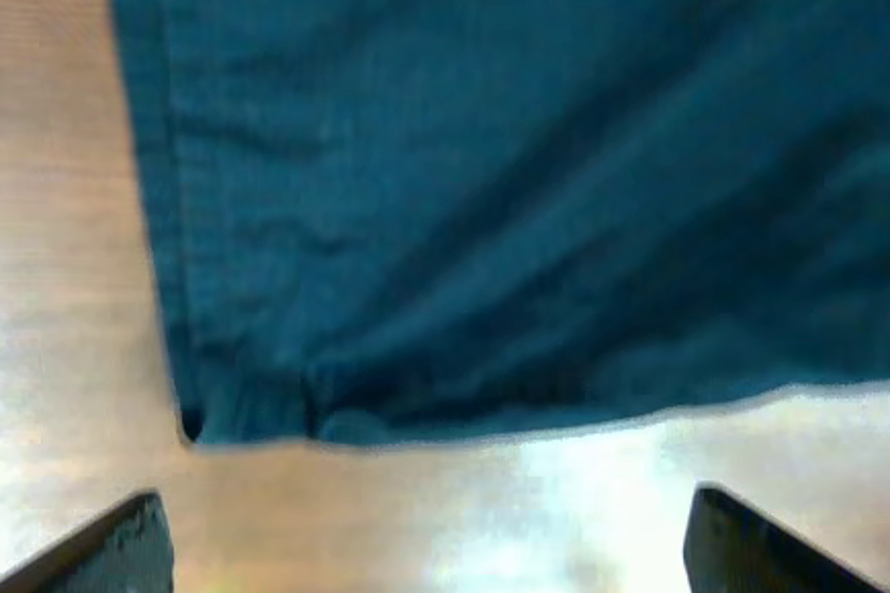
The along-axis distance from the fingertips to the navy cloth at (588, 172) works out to 138 millimetres.
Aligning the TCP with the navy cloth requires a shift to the right.
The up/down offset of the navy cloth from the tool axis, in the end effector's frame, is 12 millimetres up.
